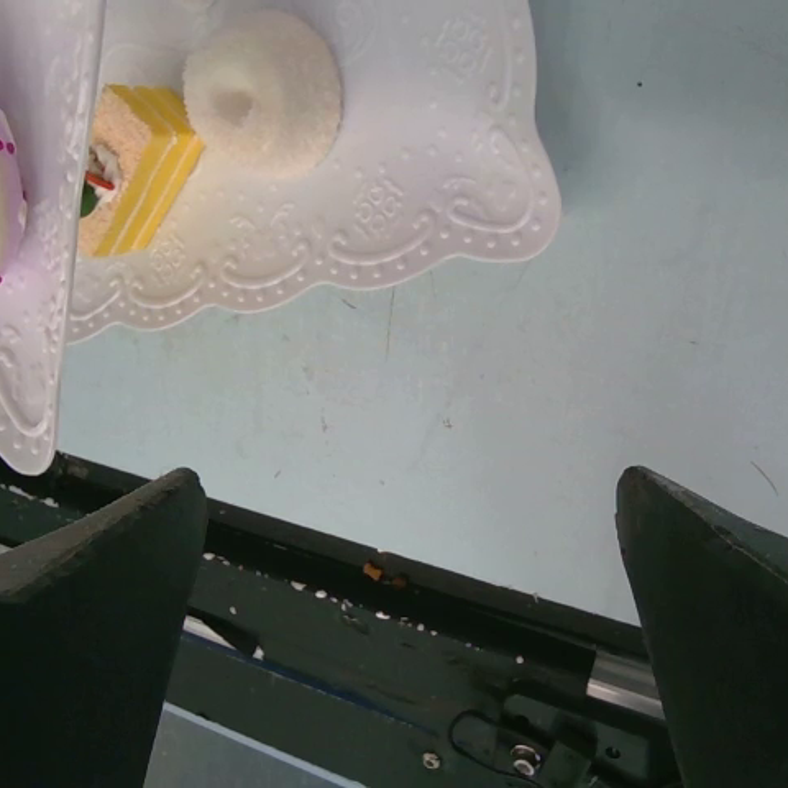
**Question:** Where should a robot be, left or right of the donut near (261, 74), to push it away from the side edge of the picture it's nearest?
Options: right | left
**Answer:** left

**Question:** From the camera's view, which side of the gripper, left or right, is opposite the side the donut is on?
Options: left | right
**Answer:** right

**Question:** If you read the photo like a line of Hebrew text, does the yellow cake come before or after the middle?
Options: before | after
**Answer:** after

